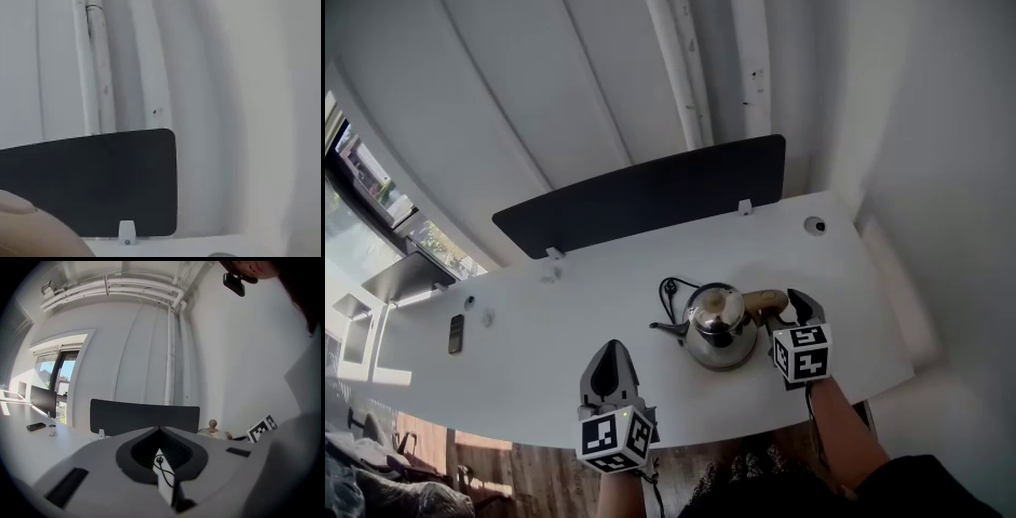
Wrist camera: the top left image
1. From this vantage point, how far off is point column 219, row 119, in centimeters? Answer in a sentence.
Relative to the camera, point column 219, row 119 sits at a depth of 78.1 cm.
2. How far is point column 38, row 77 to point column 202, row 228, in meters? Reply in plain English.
Straight-line distance, point column 38, row 77 to point column 202, row 228: 0.898 m.
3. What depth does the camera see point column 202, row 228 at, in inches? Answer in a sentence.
The camera sees point column 202, row 228 at a depth of 27.6 in.
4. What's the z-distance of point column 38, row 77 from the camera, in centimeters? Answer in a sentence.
In this image, the depth of point column 38, row 77 is roughly 66.4 cm.
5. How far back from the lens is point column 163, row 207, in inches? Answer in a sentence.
Seen from the camera, point column 163, row 207 lies at a depth of 15.5 in.
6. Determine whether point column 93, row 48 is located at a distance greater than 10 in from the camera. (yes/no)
Yes
